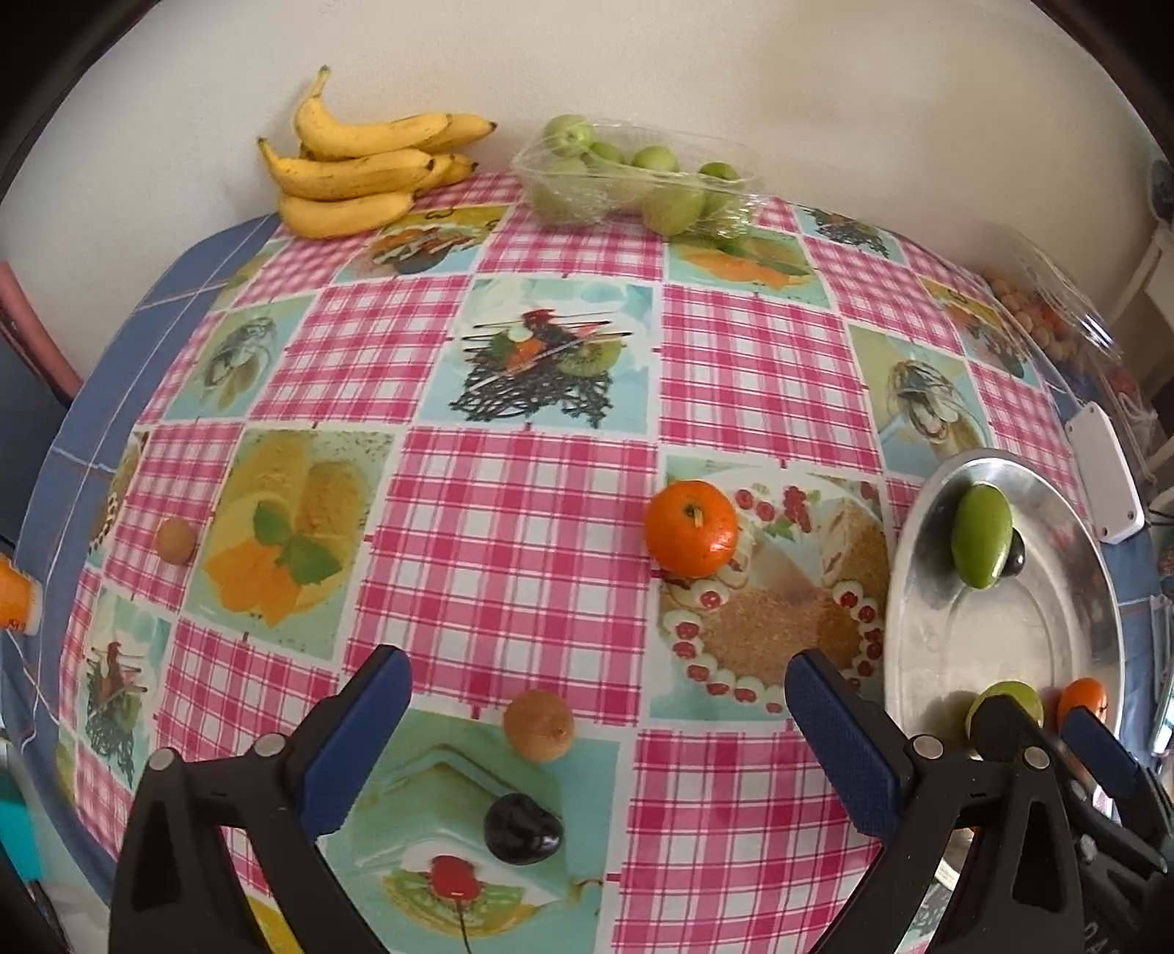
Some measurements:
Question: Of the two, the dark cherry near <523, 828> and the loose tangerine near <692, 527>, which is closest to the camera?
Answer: The dark cherry

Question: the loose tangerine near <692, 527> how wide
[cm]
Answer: Approx. 3.5 cm

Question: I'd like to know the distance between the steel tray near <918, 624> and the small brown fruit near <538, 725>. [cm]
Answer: Approx. 17.2 cm

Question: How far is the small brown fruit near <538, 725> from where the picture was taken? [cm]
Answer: Approx. 13.5 cm

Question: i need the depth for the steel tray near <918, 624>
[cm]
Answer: Approx. 16.6 cm

